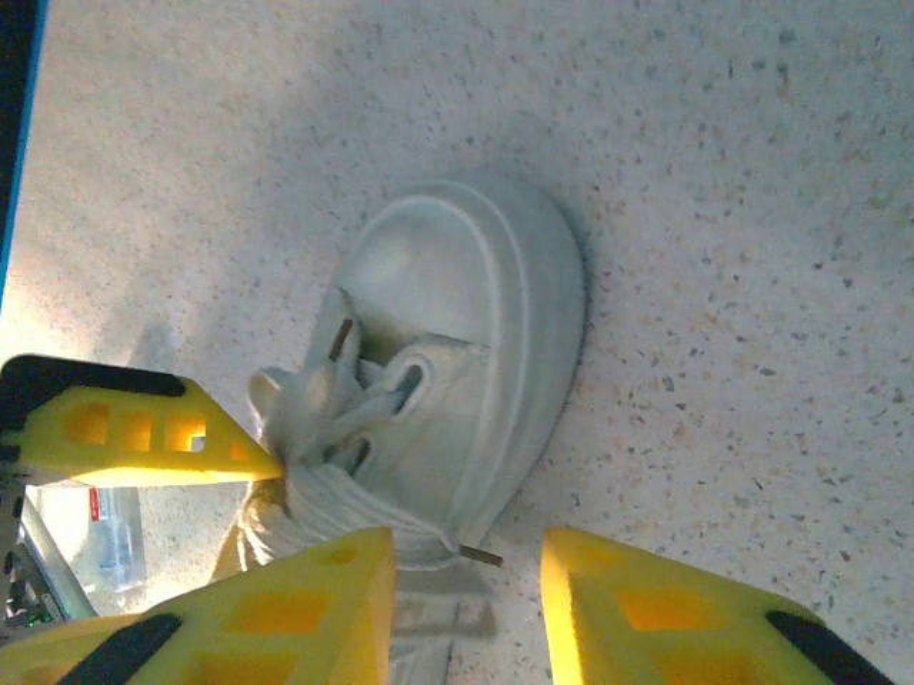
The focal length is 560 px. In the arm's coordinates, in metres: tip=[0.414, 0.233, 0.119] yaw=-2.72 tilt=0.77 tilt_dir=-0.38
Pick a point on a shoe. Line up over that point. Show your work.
Shoe: pixel (417, 414)
Going straight down, the gripper lands at: (652, 470)
Gap right in the image ≈ -0.055 m
Gap up in the image ≈ 0.019 m
Image right, in the arm's axes = (cos(yaw), sin(yaw)) = (cos(-2.72), sin(-2.72)) = (-0.912, -0.409)
Image up, in the arm's axes = (-sin(yaw), cos(yaw)) = (0.409, -0.912)
Move = gap right * image right + gap up * image up = -0.055 * (-0.912, -0.409) + 0.019 * (0.409, -0.912) = (0.058, 0.005) m
Goal = tip + move = (0.414, 0.233) + (0.058, 0.005) = (0.472, 0.238) m
Distance to move = sqrt(0.058^2 + 0.005^2) = 0.058 m
Already lined up (within 0.02 m)? 0.058 >= 0.02, so no
